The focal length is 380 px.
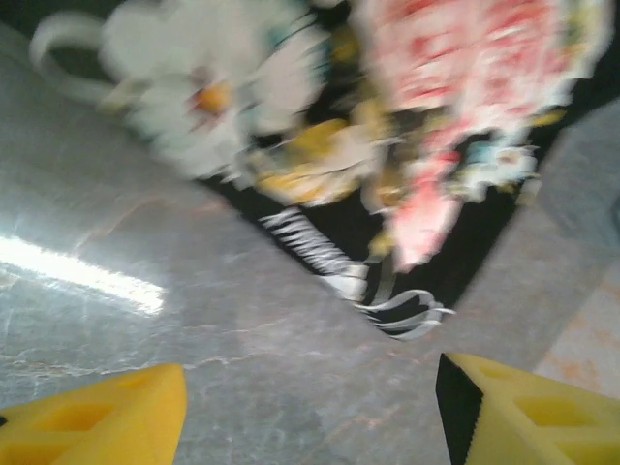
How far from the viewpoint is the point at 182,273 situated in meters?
0.163

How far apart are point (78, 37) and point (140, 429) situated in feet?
0.333

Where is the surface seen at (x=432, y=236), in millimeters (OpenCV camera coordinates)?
(63, 2, 189)

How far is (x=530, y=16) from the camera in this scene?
0.539 feet

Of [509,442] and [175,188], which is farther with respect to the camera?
[175,188]

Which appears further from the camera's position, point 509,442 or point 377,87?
point 377,87

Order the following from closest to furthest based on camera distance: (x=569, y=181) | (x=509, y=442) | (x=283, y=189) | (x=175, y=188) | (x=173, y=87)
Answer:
(x=509, y=442)
(x=173, y=87)
(x=283, y=189)
(x=175, y=188)
(x=569, y=181)

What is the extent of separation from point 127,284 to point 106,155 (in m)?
0.052

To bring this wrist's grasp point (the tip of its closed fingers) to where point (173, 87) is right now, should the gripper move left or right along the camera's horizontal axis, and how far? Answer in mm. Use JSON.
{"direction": "left", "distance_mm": 37}

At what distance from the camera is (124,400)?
7.2cm

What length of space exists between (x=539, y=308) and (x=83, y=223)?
1.562 feet

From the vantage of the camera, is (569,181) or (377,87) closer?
(377,87)

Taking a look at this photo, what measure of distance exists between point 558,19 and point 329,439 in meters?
0.302

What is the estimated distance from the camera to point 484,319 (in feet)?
1.199

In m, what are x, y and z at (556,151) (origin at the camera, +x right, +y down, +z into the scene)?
(0.202, -0.066, 0.304)

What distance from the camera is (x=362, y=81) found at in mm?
125

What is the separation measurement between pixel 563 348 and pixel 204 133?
0.667 metres

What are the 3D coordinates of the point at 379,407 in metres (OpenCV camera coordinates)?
(0.062, 0.146, 0.319)

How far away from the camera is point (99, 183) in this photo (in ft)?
0.428

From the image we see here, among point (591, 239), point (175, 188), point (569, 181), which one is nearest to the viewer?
point (175, 188)

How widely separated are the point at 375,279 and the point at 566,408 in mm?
107

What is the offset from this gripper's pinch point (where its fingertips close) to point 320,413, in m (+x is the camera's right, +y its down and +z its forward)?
(0.009, 0.094, 0.178)

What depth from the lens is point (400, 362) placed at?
1.005 feet

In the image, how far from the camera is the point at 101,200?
0.133m

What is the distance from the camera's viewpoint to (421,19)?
12.9cm

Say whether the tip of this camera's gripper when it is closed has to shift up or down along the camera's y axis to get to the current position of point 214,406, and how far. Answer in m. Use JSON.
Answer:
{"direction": "down", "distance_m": 0.060}

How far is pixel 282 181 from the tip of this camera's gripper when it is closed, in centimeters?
6.0
